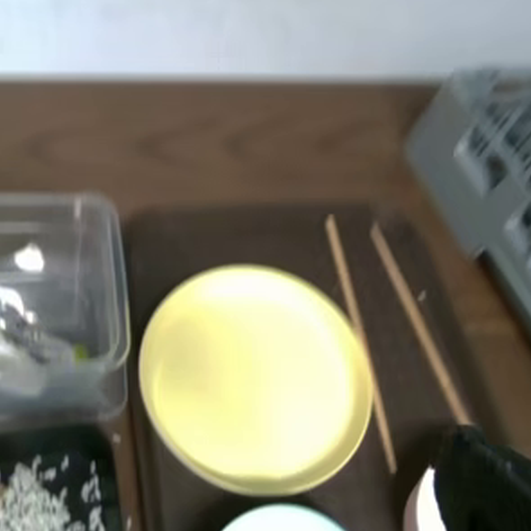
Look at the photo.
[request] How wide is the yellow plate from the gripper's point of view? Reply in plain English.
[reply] About 18 centimetres, judging by the image.
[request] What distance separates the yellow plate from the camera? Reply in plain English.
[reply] 48 centimetres from the camera.
